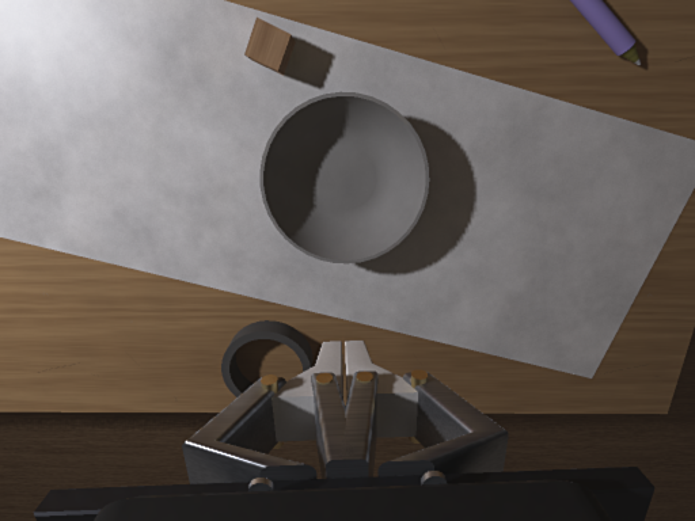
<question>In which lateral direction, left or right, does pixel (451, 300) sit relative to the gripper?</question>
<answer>Right</answer>
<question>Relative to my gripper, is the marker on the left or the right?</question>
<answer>Right</answer>
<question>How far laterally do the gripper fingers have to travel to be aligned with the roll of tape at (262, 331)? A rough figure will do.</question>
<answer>Left 8 centimetres</answer>
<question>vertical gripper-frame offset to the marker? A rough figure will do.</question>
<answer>Up 15 centimetres</answer>
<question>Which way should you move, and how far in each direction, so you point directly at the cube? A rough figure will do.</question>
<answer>Left 5 centimetres, up 13 centimetres</answer>
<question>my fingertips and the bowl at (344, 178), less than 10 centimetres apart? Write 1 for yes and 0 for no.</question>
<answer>0</answer>
